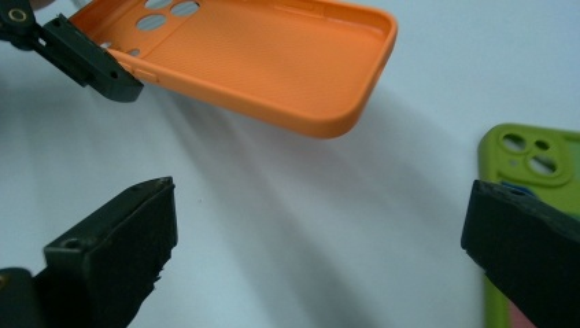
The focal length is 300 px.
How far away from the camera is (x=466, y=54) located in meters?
0.22

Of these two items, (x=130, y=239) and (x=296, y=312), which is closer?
(x=130, y=239)

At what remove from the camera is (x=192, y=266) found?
167mm

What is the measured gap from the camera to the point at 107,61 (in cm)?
12.9

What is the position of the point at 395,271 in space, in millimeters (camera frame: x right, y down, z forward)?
(54, 54, 150)

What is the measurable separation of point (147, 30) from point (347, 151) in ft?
0.45

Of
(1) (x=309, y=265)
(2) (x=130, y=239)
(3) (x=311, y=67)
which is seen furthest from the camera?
(1) (x=309, y=265)

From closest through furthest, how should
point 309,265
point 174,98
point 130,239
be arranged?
1. point 130,239
2. point 309,265
3. point 174,98

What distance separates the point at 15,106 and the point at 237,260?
26.7cm

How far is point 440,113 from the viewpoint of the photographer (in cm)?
19.6

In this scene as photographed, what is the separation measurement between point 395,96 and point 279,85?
11.0cm

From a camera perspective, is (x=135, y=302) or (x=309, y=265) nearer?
(x=135, y=302)

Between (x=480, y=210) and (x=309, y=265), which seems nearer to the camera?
(x=480, y=210)

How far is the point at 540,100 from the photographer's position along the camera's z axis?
0.19 meters

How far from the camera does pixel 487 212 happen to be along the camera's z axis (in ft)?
0.26

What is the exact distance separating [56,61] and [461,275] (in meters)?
0.21

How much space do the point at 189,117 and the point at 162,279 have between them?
0.12 meters

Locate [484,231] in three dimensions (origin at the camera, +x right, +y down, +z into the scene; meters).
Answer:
(0.052, 0.018, 0.080)

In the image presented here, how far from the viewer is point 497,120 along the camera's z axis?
0.613 ft

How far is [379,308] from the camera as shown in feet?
0.47

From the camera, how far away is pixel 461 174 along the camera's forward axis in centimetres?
17.2

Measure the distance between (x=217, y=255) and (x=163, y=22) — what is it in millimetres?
135

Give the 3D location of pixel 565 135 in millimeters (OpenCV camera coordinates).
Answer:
(156, -16, 169)
